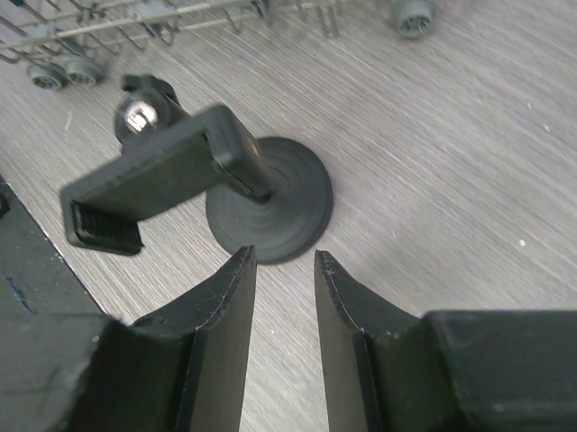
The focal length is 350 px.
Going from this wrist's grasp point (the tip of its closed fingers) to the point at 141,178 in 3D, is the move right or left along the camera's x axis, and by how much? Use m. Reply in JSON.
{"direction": "left", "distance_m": 0.050}

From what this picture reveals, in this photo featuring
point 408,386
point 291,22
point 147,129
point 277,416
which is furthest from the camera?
point 291,22

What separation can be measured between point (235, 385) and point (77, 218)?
3.19 inches

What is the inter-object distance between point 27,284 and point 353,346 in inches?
16.16

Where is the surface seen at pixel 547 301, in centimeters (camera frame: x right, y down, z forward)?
(18.3, 6.1, 24.8)

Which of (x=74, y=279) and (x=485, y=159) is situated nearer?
(x=485, y=159)

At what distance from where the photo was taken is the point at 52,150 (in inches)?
15.01

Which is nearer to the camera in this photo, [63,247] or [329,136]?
[329,136]

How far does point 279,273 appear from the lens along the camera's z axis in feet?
0.980

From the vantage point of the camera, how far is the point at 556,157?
0.262 metres

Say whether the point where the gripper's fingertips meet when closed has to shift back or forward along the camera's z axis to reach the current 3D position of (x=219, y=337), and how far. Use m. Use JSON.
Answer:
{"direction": "back", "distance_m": 0.071}

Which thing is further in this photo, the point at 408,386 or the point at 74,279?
the point at 74,279

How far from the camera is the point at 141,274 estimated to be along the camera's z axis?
330 millimetres

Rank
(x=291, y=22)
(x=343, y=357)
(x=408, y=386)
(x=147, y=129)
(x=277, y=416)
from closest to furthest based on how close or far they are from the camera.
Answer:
1. (x=408, y=386)
2. (x=343, y=357)
3. (x=147, y=129)
4. (x=277, y=416)
5. (x=291, y=22)

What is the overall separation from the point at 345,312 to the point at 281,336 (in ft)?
0.732

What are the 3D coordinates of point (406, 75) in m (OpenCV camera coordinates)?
(0.099, -0.120, 0.300)

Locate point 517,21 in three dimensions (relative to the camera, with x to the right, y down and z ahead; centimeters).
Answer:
(18.6, -15.9, 28.4)

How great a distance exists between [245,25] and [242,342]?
327mm

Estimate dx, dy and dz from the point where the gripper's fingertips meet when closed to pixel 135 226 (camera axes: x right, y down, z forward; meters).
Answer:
(-0.063, -0.013, 0.001)

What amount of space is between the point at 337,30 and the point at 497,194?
200 millimetres

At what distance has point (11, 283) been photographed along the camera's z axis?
361 mm

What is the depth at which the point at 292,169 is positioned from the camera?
0.956ft

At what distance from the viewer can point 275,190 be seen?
0.952ft

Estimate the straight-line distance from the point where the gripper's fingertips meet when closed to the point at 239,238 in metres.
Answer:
0.153

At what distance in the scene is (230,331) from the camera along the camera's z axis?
0.298 ft

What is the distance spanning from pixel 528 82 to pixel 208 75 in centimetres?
28.0

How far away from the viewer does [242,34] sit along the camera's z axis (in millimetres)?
346
